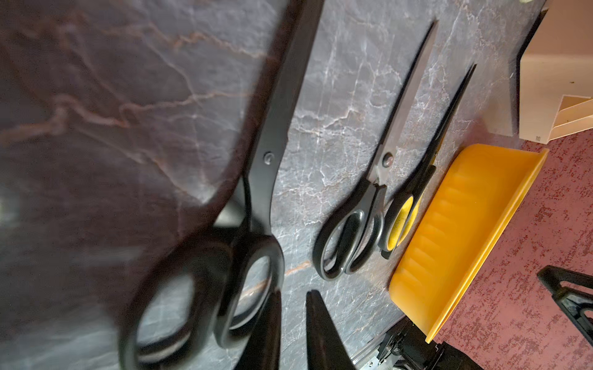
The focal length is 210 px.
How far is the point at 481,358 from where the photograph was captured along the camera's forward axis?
61.7cm

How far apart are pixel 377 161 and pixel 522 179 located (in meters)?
0.168

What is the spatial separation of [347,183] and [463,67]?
0.145 meters

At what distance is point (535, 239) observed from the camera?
22.26 inches

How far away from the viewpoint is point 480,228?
21.2 cm

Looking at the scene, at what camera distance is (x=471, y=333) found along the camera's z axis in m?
0.638

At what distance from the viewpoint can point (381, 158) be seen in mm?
138

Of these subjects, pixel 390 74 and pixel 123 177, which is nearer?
pixel 123 177

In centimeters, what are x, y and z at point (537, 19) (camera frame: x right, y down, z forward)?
(27.8, -17.6, 23.7)

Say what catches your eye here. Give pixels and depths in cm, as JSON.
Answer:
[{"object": "yellow storage box", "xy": [465, 224], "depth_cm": 22.2}]

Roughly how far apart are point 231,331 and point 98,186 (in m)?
0.095

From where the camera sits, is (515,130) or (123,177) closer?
(123,177)

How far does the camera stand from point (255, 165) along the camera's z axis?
3.26 inches

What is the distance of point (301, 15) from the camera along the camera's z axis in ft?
0.232

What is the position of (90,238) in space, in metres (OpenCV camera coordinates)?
(-0.062, 0.016, 0.063)

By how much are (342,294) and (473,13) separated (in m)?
0.238

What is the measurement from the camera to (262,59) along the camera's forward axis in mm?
74

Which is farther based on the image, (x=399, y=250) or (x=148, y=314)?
(x=399, y=250)
